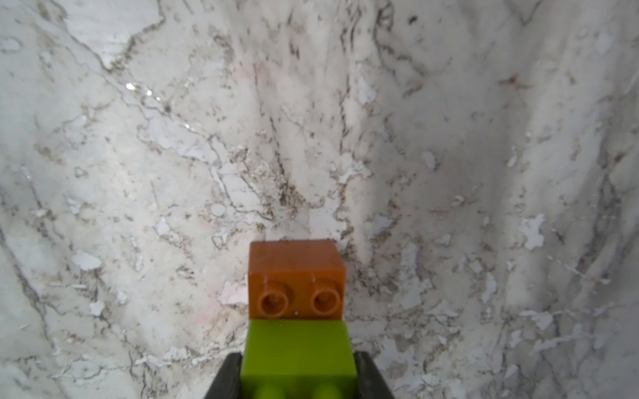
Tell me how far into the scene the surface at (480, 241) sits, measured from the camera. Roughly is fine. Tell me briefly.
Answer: Looks like 0.13 m.
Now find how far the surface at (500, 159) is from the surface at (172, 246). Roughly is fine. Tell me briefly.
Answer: Looks like 0.12 m.
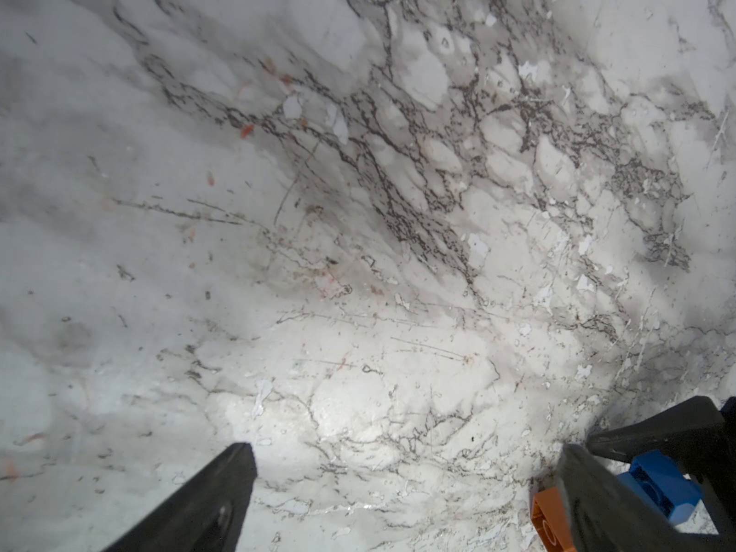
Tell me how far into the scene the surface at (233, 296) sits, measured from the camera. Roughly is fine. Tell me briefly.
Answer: Looks like 0.13 m.
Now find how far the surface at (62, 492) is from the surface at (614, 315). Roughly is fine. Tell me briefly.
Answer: Looks like 0.30 m.
